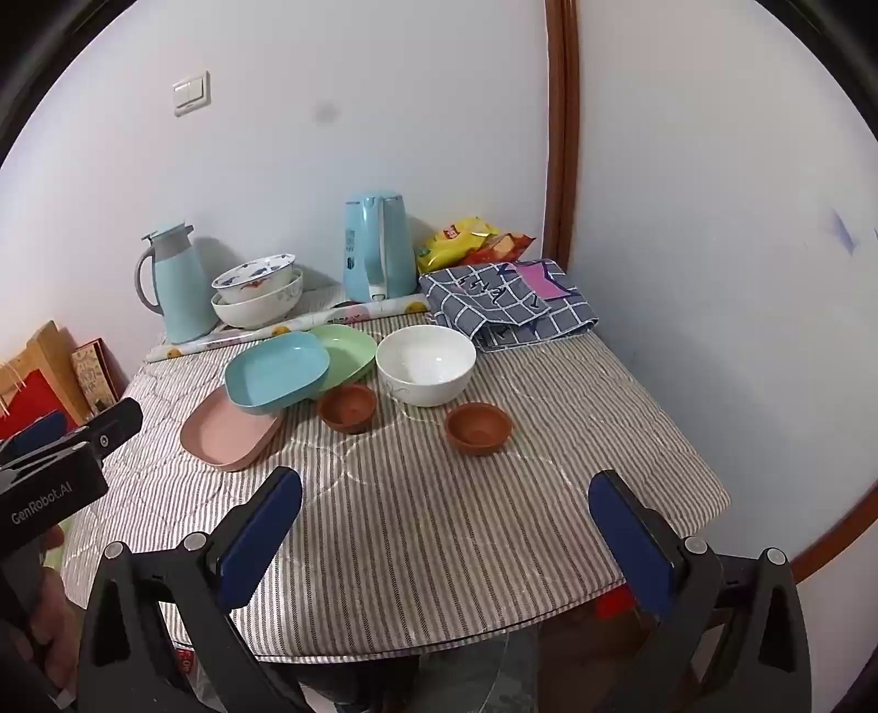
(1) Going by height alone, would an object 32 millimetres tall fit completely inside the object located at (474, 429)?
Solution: nope
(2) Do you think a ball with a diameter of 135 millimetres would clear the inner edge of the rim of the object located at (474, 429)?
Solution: nope
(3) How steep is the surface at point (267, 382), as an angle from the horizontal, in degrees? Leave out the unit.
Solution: 5
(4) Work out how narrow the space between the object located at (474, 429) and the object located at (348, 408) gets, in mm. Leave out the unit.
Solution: 83
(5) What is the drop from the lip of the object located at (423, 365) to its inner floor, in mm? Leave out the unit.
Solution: 48
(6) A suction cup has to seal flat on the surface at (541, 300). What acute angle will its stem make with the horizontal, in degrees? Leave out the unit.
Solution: 66
